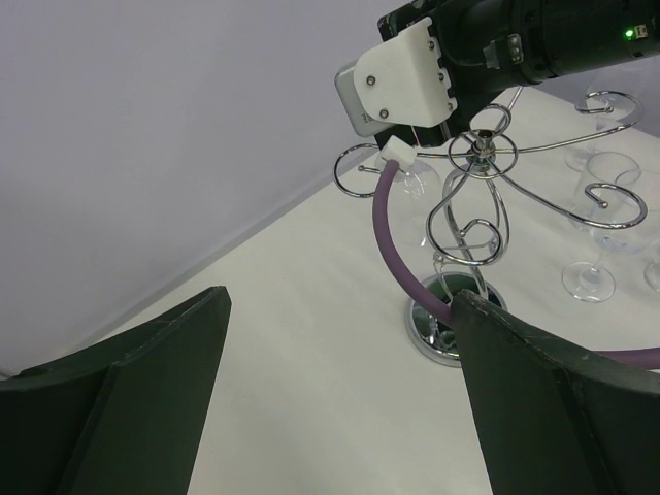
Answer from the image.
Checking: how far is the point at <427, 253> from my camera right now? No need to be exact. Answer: 0.67 m.
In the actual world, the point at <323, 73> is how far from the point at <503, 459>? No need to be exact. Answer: 0.70 m.
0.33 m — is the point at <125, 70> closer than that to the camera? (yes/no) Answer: No.
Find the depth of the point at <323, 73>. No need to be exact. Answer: 0.70 m.
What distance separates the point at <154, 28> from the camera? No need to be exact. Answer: 0.50 m.
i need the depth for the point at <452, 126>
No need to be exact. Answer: 0.27 m.
